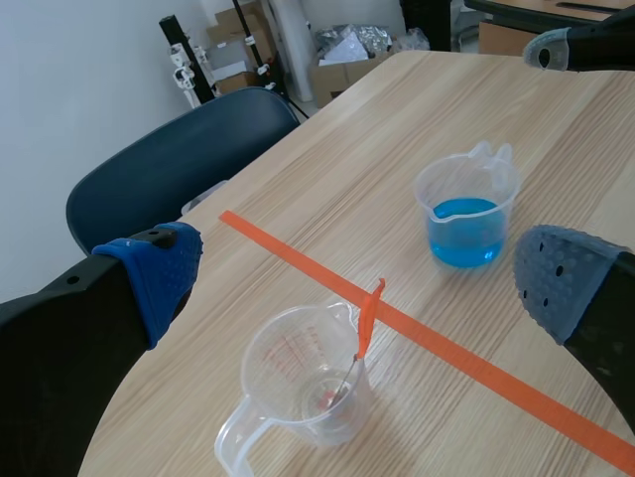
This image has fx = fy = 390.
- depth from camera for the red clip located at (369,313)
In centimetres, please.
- 18.2 cm
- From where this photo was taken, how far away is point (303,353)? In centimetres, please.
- 33.9 cm
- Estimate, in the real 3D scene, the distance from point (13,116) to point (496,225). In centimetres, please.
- 127.9 cm
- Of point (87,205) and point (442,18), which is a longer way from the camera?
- Point (442,18)
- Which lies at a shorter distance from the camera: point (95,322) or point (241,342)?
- Point (95,322)
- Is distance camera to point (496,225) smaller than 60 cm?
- Yes
